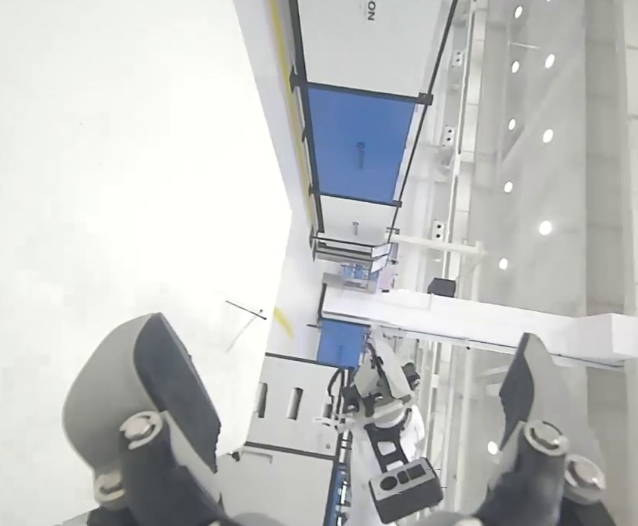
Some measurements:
Operator: Looking at this photo, what's the depth of the spot at 572,253?
Robot: By my estimate, the spot at 572,253 is 3.413 m from the camera.
Operator: Please tell me the depth of the spot at 107,141 as seen from the camera.
Robot: Measured from the camera, the spot at 107,141 is 0.281 m away.
Operator: From the camera's viewpoint, is the spot at 602,372 closer in than the spot at 155,82? Answer yes or no.
Robot: No.
Operator: Work out which of the spot at 197,332 and the spot at 192,406 is closer to the camera.
Robot: Between the spot at 197,332 and the spot at 192,406, the one more in the foreground is the spot at 192,406.
Operator: What's the z-distance of the spot at 563,85 from the camera?
Robot: The estimated depth of the spot at 563,85 from the camera is 4.038 m.
Operator: What's the spatial distance between the spot at 197,332 and the spot at 155,82?
Robot: The distance of the spot at 197,332 from the spot at 155,82 is about 0.313 m.
